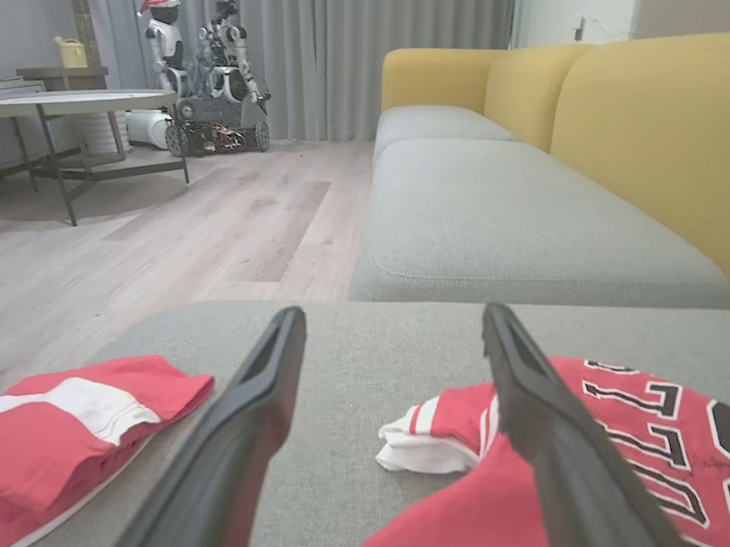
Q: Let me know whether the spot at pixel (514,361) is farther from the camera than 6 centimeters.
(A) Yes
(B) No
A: A
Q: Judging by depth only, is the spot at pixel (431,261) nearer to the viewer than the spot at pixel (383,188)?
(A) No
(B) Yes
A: B
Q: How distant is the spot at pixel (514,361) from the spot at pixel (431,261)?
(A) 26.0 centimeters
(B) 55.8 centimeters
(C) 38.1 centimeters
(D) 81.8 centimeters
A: B
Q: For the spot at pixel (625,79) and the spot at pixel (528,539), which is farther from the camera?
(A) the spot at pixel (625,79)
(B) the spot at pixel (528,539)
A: A
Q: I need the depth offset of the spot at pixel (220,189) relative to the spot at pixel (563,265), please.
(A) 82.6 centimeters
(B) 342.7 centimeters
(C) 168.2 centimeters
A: C
